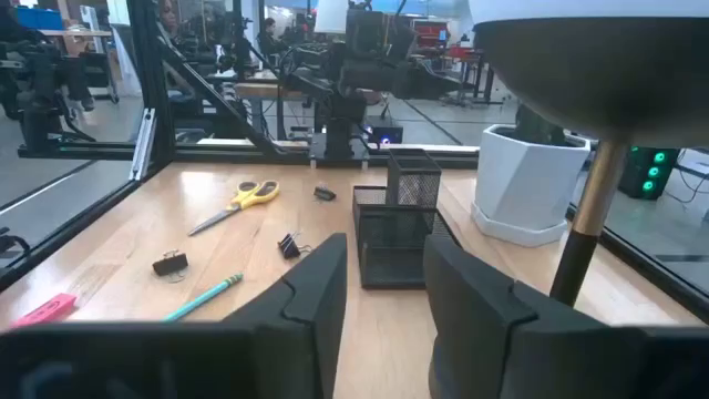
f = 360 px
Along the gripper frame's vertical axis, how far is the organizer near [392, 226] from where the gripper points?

Down 14.3 centimetres

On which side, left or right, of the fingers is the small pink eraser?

Left

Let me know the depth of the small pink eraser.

33.0 centimetres

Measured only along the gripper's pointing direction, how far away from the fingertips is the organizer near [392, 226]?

32.8 centimetres

